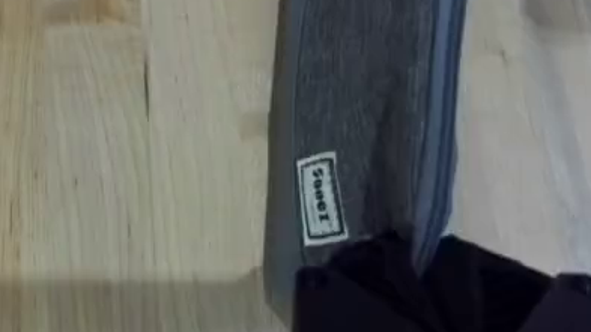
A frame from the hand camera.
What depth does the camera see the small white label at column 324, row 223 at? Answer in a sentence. Measured from the camera, the small white label at column 324, row 223 is 23.1 centimetres away.
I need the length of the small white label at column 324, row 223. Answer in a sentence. The longest visible dimension of the small white label at column 324, row 223 is 3.7 centimetres.
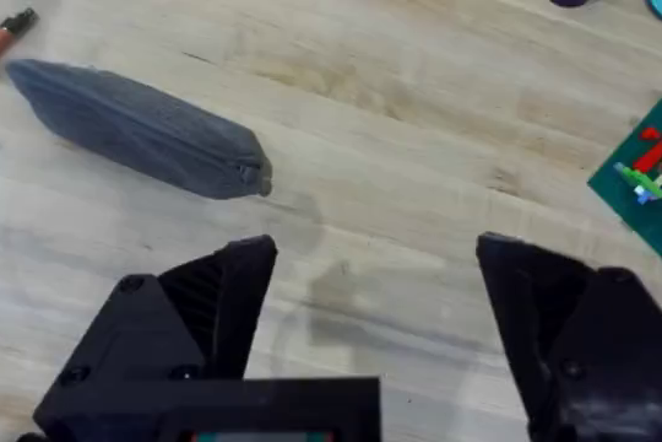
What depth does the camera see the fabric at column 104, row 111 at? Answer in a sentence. Measured from the camera, the fabric at column 104, row 111 is 38.2 centimetres away.
